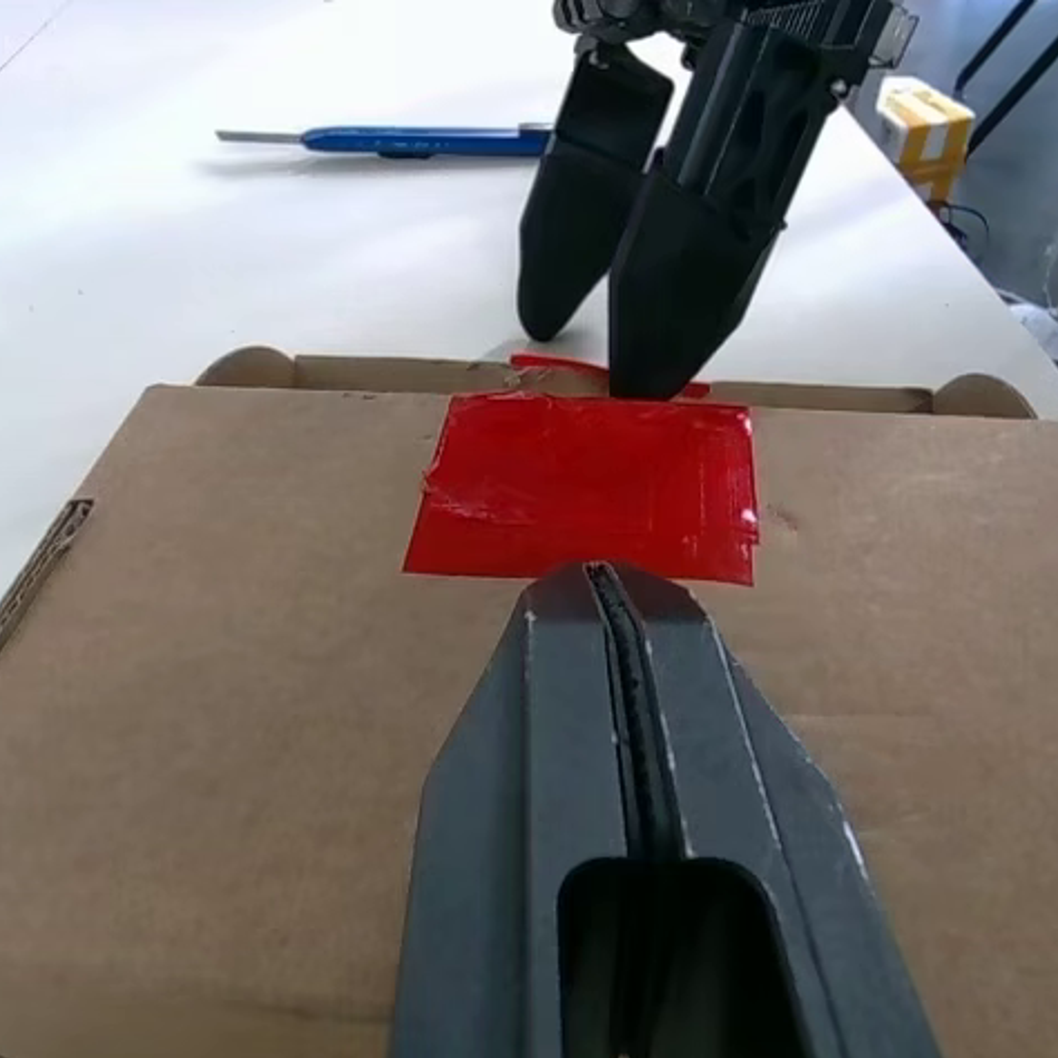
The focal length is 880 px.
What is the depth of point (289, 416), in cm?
14.1
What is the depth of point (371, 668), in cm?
10.6
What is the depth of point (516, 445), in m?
0.13
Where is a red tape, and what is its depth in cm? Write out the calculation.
Position in the image: (541, 481)
Endpoints: (425, 483), (755, 492)
Size in the image = √((755 − 425)² + (492 − 483)²) = 330 px
Actual size ≈ 4.7 cm
Distance from the camera = focal length × actual size / size in the image = 880 × 4.7 / 330 = 12.5 cm
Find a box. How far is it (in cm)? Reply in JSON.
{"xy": [128, 858], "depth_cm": 9.0}
